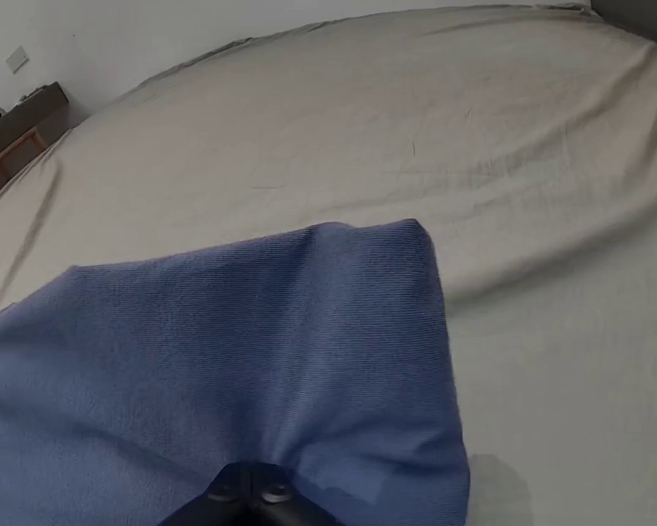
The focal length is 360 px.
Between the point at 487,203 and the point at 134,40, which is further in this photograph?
the point at 134,40

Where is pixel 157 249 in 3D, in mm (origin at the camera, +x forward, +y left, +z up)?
(257, 131, 13)

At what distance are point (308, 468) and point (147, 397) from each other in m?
0.06

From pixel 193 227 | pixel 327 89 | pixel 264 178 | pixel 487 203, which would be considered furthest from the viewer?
pixel 327 89

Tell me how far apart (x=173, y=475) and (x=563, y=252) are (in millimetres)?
207

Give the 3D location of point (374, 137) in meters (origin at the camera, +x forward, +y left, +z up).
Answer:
(0.306, -0.043, 0.109)

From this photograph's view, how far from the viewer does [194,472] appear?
9.6 centimetres

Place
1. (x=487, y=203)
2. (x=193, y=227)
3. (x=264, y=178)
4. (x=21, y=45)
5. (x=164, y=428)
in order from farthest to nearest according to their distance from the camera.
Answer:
(x=21, y=45) → (x=264, y=178) → (x=193, y=227) → (x=487, y=203) → (x=164, y=428)

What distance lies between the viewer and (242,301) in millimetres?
99

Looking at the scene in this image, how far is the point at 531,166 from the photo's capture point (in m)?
0.23

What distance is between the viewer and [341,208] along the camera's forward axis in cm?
23.7

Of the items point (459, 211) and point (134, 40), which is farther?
point (134, 40)

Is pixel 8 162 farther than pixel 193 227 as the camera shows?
Yes

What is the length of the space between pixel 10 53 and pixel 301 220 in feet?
6.99

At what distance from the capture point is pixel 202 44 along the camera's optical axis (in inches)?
47.33

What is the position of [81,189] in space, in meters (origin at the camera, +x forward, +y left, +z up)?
(0.444, 0.360, 0.123)

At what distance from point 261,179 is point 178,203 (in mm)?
81

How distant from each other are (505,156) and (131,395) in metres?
0.28

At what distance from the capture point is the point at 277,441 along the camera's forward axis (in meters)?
0.10

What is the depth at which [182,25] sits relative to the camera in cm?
114.3

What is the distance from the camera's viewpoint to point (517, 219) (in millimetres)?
195

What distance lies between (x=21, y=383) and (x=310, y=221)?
0.617ft

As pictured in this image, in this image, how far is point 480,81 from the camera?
370 millimetres
